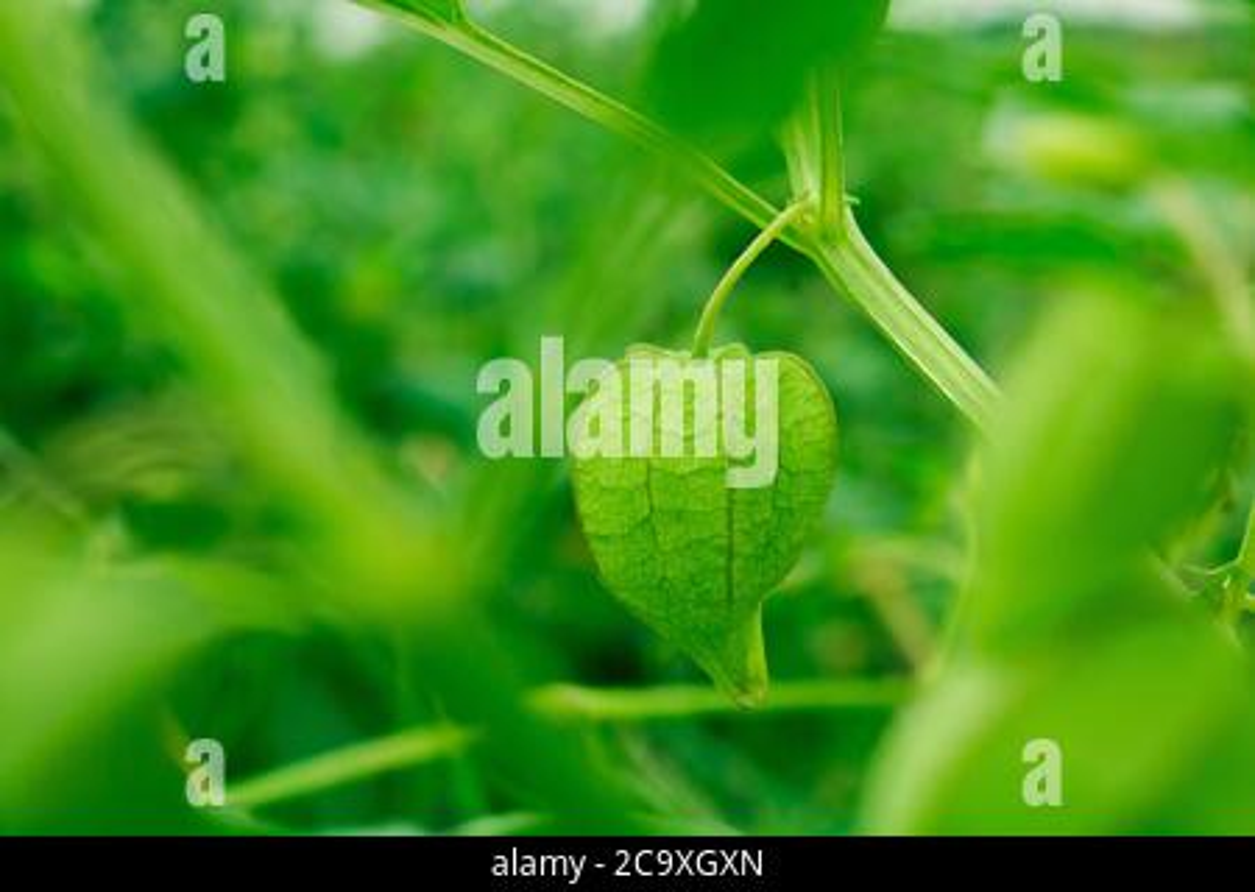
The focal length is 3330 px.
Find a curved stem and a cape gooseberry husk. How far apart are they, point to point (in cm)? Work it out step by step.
Curved stem: pixel (907, 321), depth ~ 33.3 cm
Cape gooseberry husk: pixel (695, 508), depth ~ 34.6 cm
Offset in the image plane ~ 2.8 cm
Depth offset = 34.6 - 33.3 = 1.3 cm
Total distance = sqrt(offset in the image plane**2 + depth offset**2) = sqrt(2.8**2 + 1.3**2) = 3.1 cm
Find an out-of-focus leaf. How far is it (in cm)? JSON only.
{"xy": [1097, 466], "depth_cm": 22.2}
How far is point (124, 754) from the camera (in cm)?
22.9
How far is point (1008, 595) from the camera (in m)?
0.227
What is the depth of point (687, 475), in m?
0.348
